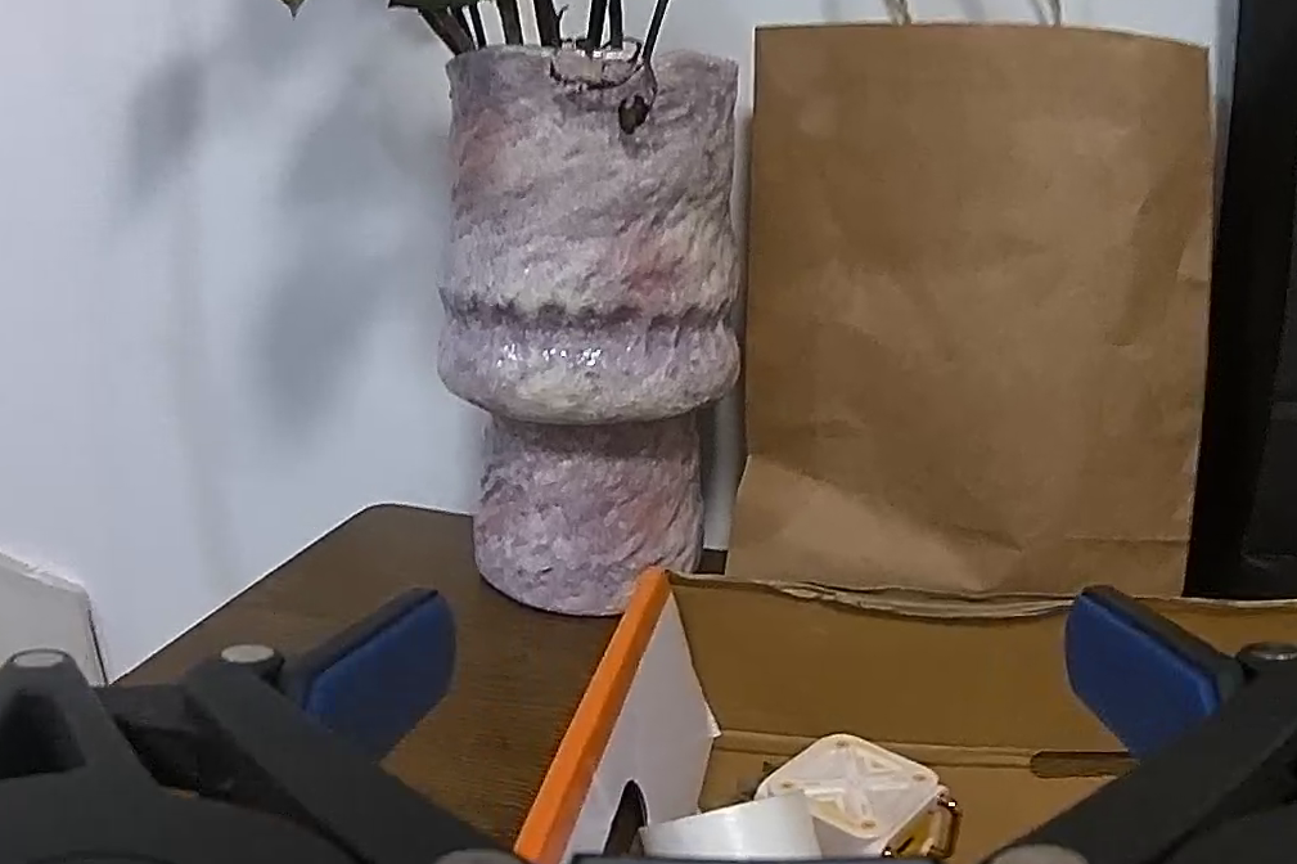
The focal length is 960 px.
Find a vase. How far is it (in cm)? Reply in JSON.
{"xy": [591, 262], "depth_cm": 35.2}
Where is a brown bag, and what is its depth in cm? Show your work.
Pixel: (977, 234)
Edge pixels: (749, 206), (1209, 229)
Apparent size = sqrt((1209 - 749)**2 + (229 - 206)**2) = 461 px
Actual size ~ 19.9 cm
Distance from the camera = focal length * actual size / apparent size = 960 * 19.9 / 461 = 41.4 cm
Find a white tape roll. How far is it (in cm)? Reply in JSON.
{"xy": [778, 826], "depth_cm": 21.1}
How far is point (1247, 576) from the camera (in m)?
0.340
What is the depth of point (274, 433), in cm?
54.7
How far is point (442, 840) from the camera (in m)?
0.061
